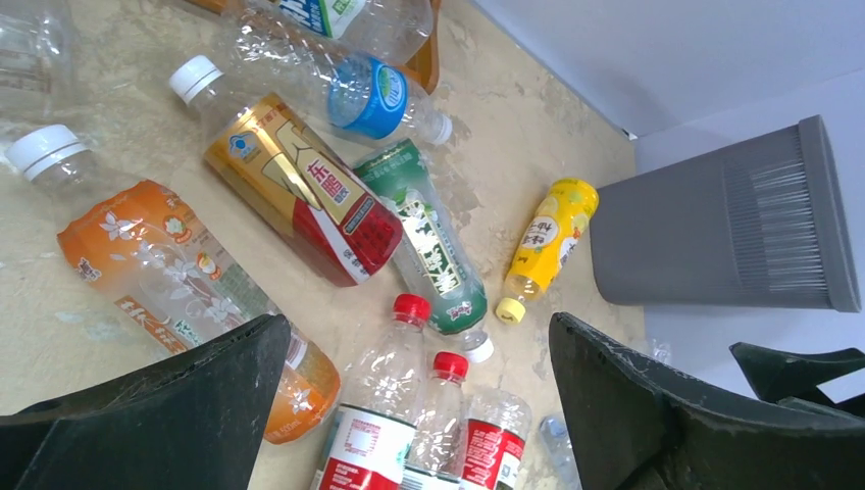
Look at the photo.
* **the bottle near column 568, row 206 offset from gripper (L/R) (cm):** 17.1 right
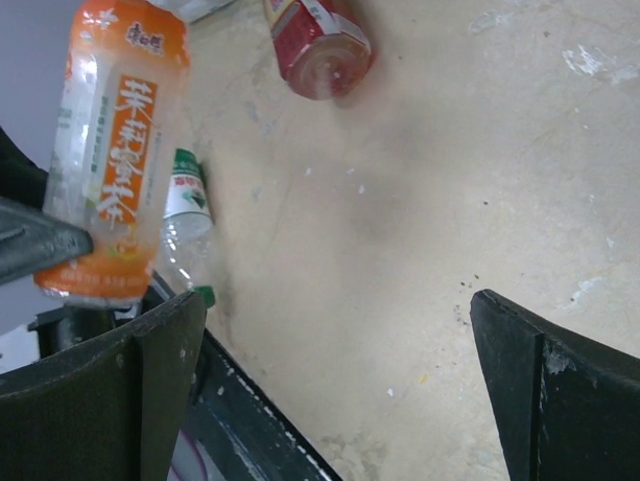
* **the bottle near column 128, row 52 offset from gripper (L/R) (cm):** 11.5 left
